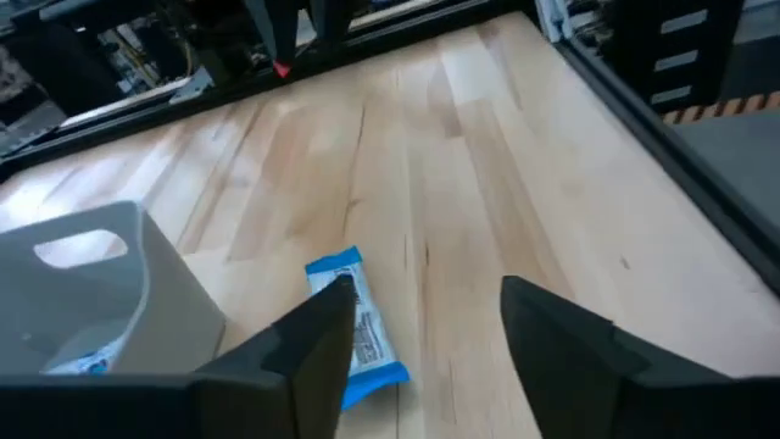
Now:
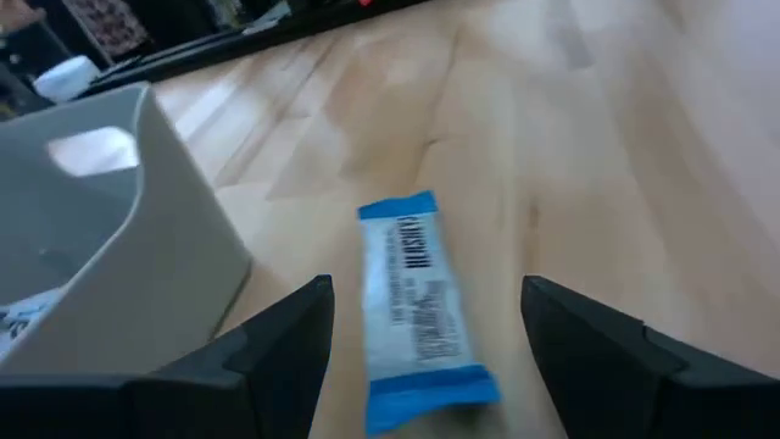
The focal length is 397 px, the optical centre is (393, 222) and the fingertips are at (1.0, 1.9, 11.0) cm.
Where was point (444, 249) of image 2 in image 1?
[368, 289]
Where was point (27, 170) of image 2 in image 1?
[22, 272]
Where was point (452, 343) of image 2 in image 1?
[379, 352]
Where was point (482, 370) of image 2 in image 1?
[398, 365]
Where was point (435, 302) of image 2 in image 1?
[366, 326]
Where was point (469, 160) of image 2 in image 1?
[381, 217]
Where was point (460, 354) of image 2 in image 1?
[385, 358]
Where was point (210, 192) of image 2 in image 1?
[186, 266]
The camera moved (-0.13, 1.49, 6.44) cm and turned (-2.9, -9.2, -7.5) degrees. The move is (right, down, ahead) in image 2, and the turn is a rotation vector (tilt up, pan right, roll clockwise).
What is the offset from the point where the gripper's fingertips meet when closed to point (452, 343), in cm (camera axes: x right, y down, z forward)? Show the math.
Match in image 1: (379, 352)
Lens distortion: small
Corrected for the turn = (379, 352) rotated by (2.9, 9.2, 7.5) degrees = (427, 332)
Parallax in x = 427 − 452 = -25 px
Pixels from centre = 427 − 393 = 34 px
Depth = (focal length × move right − pixels from centre × move ahead) / parallax = (397 × (-0.13) − 34 × 6.44) / (-25) = (-51.61 − 218.96) / (-25) = -270.57 / (-25) = 10.8 cm
Right of the camera = (x − centre x) × depth / focal length = (452 − 393) × 10.8 / 397 = 1.6 cm
Down from the camera = (y − centre y) × depth / focal length = (343 − 222) × 10.8 / 397 = 3.3 cm
Offset = (right, down, depth) − fingertips = (1.6, 3.3, 10.8) − (1.0, 1.9, 11.0) = (0.6, 1.4, -0.2) cm
Between the fingers? maybe
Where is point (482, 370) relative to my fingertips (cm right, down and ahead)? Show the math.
Match in image 1: (398, 365)
Lens distortion: small
Corrected for the turn = (398, 365) rotated by (2.9, 9.2, 7.5) degrees = (444, 348)
Parallax in x = 444 − 482 = -38 px
Pixels from centre = 444 − 393 = 51 px
Depth = (focal length × move right − pixels from centre × move ahead) / parallax = (397 × (-0.13) − 51 × 6.44) / (-38) = (-51.61 − 328.44) / (-38) = -380.05 / (-38) = 10.0 cm
Right of the camera = (x − centre x) × depth / focal length = (482 − 393) × 10.0 / 397 = 2.2 cm
Down from the camera = (y − centre y) × depth / focal length = (370 − 222) × 10.0 / 397 = 3.7 cm
Offset = (right, down, depth) − fingertips = (2.2, 3.7, 10.0) − (1.0, 1.9, 11.0) = (1.2, 1.8, -1.0) cm
Between the fingers? maybe
